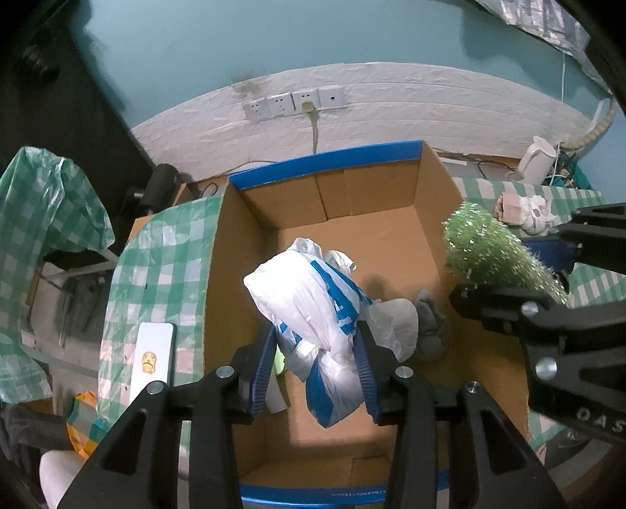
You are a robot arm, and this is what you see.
what is the distance from camera to the wall sockets seen at (293, 104) minus the distance to pixel (383, 229)
Answer in inches. Format: JSON -> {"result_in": 14}
Given 5 inches, is the open cardboard box seen at (434, 188) nearer the camera than that? Format: JSON -> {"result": false}
Does pixel (369, 176) lie beyond 7 inches of the camera? Format: JSON -> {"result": true}
distance the open cardboard box seen at (434, 188) and pixel (175, 331)
Answer in inches. Format: JSON -> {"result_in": 15}
How far is it from the wall sockets seen at (293, 104) over to pixel (410, 147), in inches? Format: JSON -> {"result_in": 25}
Of pixel (410, 147) and pixel (210, 438), which lies nearer to the camera? Format: JSON -> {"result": "pixel (210, 438)"}
distance from camera to pixel (396, 366), in inches? Format: JSON -> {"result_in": 3}
